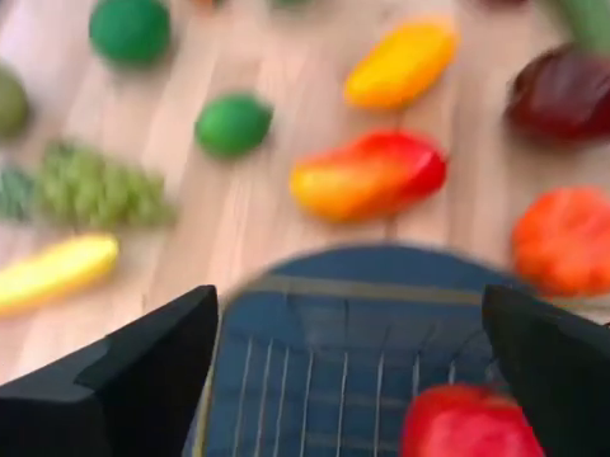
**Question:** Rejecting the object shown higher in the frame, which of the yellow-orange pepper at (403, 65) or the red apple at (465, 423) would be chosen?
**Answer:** the red apple

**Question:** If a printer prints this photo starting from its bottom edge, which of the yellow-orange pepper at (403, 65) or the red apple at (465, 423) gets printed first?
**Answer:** the red apple

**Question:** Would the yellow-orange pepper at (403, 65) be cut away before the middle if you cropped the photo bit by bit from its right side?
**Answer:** yes

